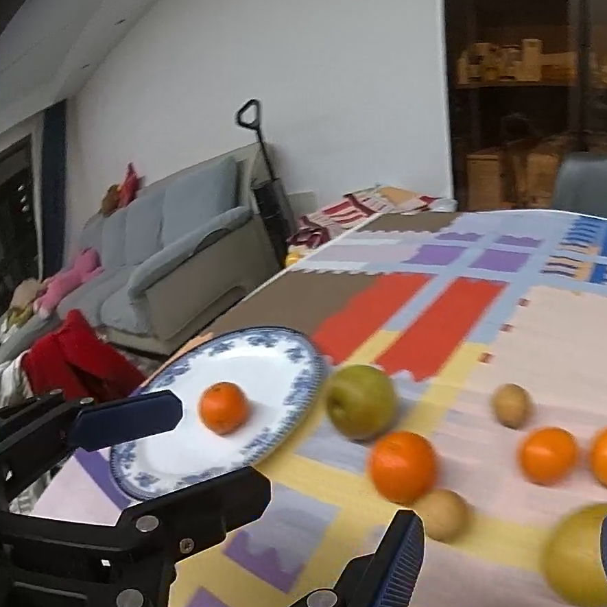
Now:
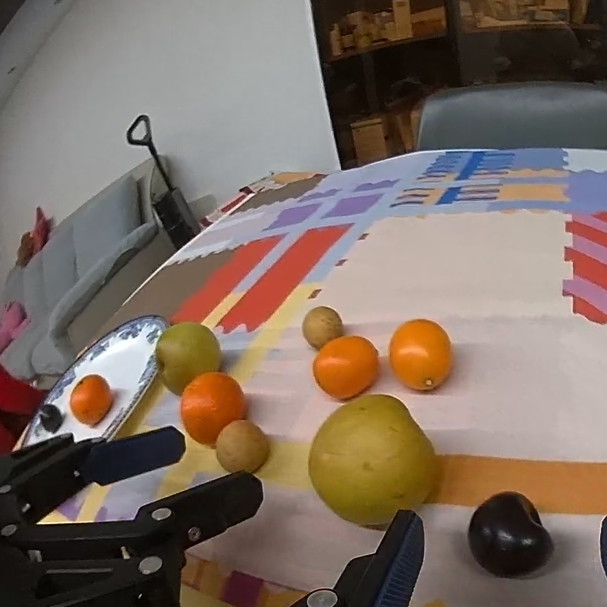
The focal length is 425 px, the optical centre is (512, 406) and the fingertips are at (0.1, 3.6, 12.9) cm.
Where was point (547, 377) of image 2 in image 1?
out of view
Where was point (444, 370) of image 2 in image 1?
out of view
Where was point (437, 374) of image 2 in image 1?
out of view
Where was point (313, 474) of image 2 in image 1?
[547, 561]
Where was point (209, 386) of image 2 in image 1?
[408, 446]
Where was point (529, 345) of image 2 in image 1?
out of view
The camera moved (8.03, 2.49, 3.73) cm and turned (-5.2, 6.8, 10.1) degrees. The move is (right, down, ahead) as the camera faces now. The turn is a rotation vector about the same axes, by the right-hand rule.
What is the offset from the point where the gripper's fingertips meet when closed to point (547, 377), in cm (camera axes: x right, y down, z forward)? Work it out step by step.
In image 1: out of view, so can't triangulate
Depth ≈ 21.2 cm
Right of the camera = (x - centre x) * depth / focal length = (547 - 512) * 21.2 / 425 = 1.7 cm
Down from the camera = (y - centre y) * depth / focal length = (377 - 406) * 21.2 / 425 = -1.4 cm
Offset = (right, down, depth) - fingertips = (1.7, -1.4, 21.2) - (0.1, 3.6, 12.9) = (1.6, -5.0, 8.3) cm
Between the fingers? no
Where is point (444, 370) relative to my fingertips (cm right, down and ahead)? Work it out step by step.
In image 1: out of view, so can't triangulate
Depth ≈ 20.1 cm
Right of the camera = (x - centre x) * depth / focal length = (444 - 512) * 20.1 / 425 = -3.2 cm
Down from the camera = (y - centre y) * depth / focal length = (370 - 406) * 20.1 / 425 = -1.7 cm
Offset = (right, down, depth) - fingertips = (-3.2, -1.7, 20.1) - (0.1, 3.6, 12.9) = (-3.3, -5.3, 7.2) cm
Between the fingers? no
